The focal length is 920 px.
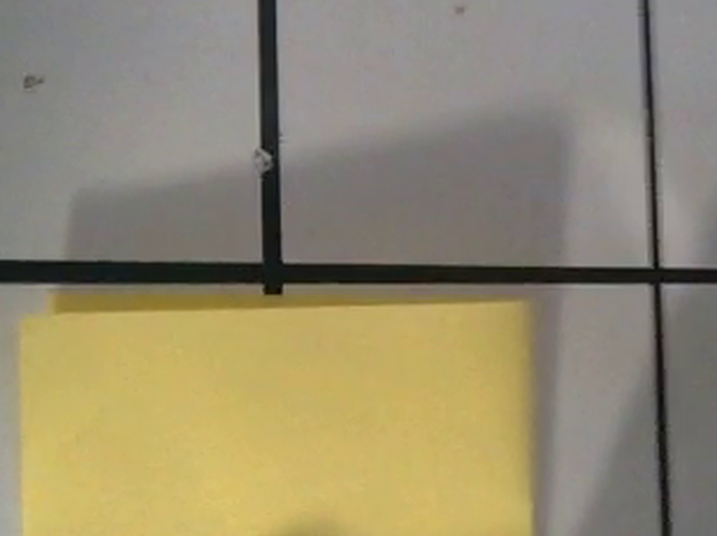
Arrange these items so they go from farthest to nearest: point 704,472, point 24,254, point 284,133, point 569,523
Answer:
1. point 704,472
2. point 569,523
3. point 284,133
4. point 24,254

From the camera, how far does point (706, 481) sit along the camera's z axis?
0.22 m

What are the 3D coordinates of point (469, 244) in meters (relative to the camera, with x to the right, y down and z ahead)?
(0.024, -0.005, 0.194)

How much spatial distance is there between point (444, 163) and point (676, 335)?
0.08m

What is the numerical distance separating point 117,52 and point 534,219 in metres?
0.09

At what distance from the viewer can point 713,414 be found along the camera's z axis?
0.23m

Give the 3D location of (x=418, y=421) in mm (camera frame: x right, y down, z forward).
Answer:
(12, 31, 185)

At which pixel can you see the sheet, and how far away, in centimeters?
[272, 437], 17.0 centimeters

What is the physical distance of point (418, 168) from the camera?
0.19 m

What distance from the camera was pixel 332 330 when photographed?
0.582 ft

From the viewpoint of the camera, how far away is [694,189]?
0.746ft

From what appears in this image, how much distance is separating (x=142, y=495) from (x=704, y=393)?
14.0 centimetres

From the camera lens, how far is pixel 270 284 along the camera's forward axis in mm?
172

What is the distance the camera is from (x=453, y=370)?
0.19 meters

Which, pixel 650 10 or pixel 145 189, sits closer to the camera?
pixel 145 189

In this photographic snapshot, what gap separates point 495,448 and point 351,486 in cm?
3.5

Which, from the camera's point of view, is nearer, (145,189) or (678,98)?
(145,189)

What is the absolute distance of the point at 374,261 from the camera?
0.18 metres
